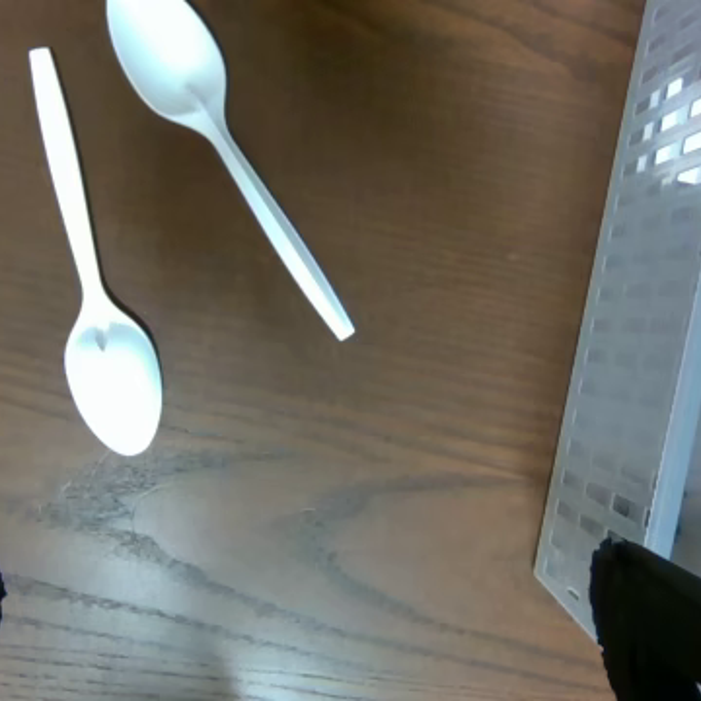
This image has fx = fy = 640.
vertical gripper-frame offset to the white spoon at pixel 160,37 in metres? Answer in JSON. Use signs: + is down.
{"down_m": -0.074}

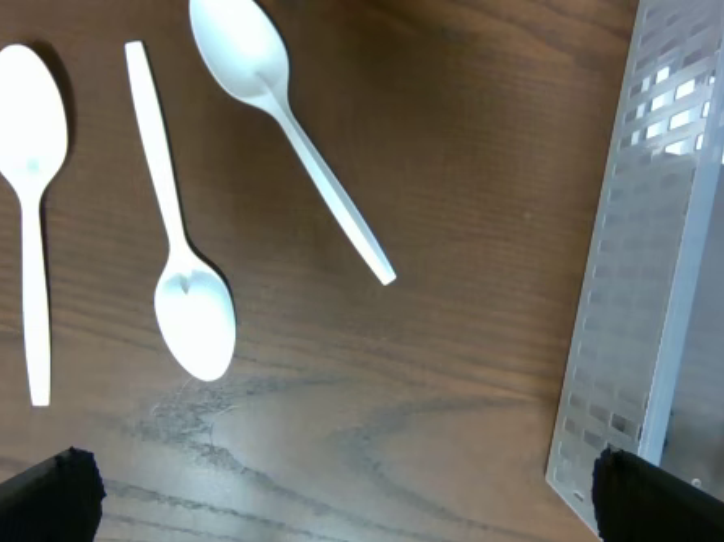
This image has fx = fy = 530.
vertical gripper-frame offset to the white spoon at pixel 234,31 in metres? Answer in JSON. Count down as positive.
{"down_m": -0.074}

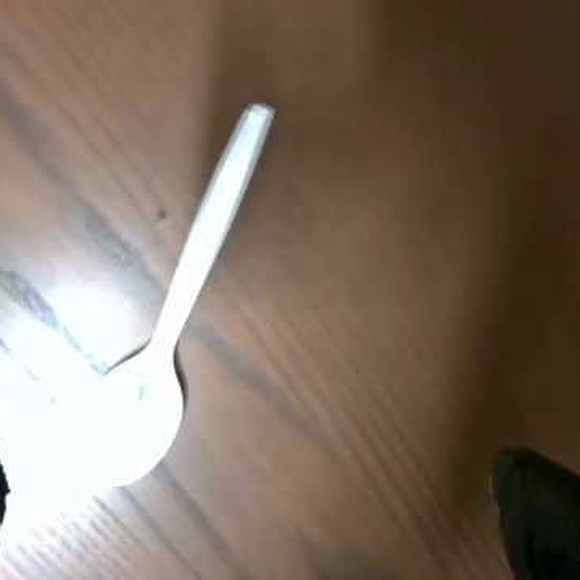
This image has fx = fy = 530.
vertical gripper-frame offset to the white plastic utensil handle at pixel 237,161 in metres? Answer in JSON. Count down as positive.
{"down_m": -0.028}

